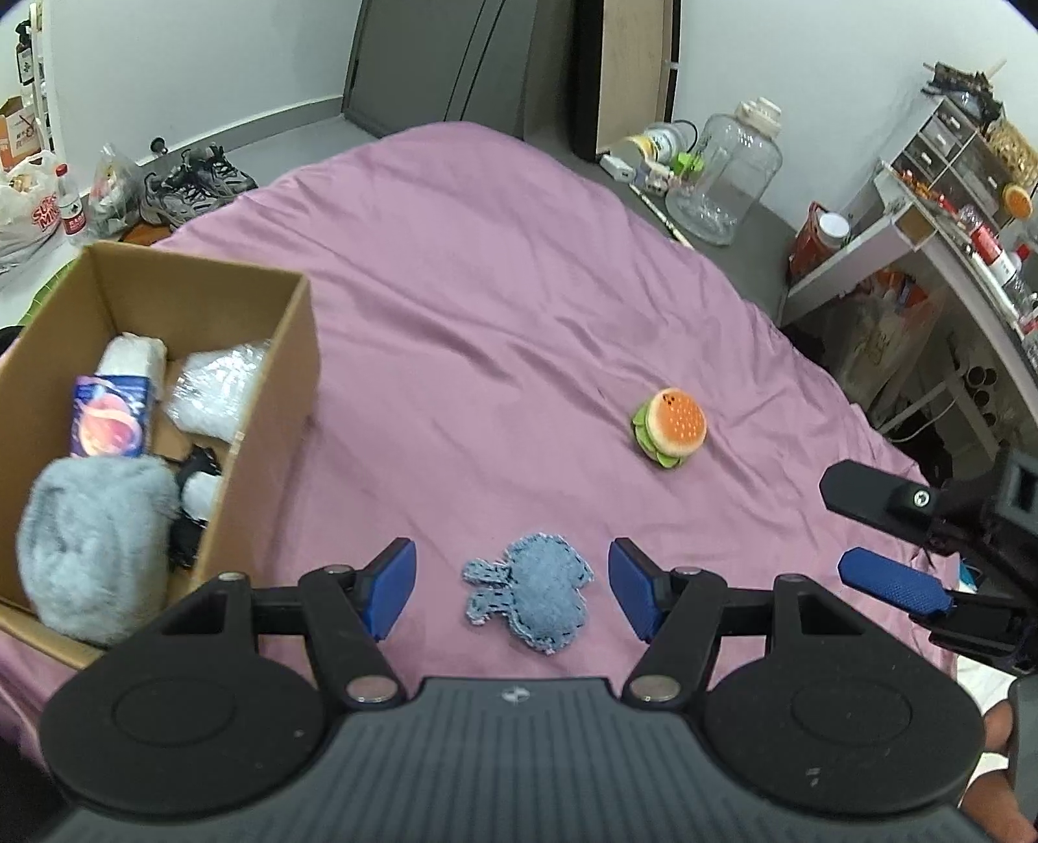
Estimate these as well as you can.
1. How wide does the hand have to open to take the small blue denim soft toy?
That'd be about 7.0 cm.
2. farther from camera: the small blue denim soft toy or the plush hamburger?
The plush hamburger, I'd say.
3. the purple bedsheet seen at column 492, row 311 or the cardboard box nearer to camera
Closer: the cardboard box
